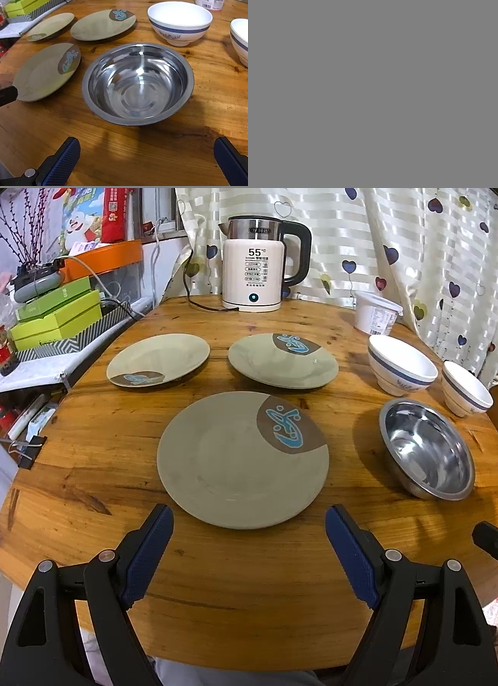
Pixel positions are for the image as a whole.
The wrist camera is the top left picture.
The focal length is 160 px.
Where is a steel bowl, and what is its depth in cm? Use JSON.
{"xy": [138, 83], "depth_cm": 22.0}
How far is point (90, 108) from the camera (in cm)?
15.5
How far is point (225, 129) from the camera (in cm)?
17.2
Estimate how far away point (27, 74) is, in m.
0.250
